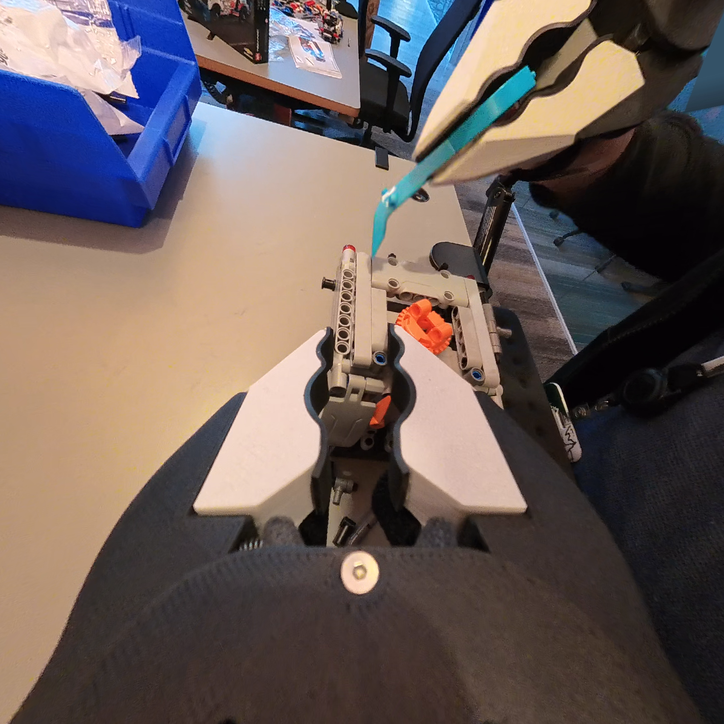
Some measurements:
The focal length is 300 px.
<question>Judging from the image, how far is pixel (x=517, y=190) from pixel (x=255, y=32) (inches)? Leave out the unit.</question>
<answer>98.1</answer>
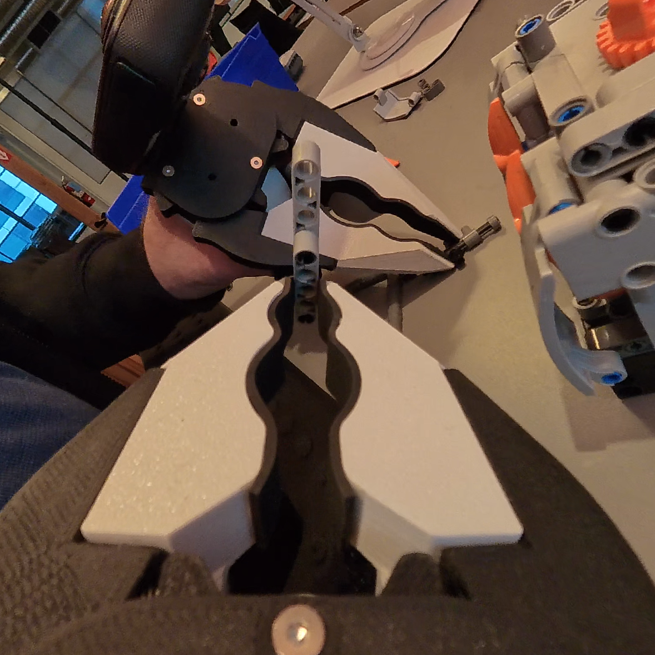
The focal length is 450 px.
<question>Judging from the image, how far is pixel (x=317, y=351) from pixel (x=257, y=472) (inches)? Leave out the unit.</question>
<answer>8.5</answer>
